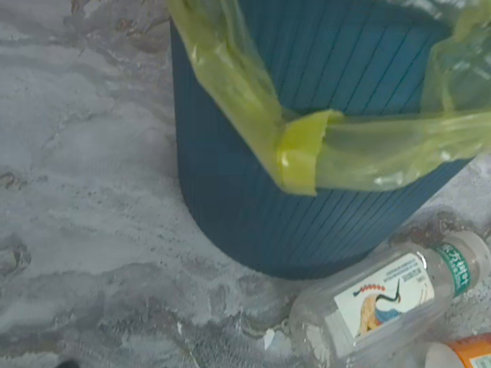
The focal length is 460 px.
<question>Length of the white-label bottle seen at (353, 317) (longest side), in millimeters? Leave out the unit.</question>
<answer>165</answer>
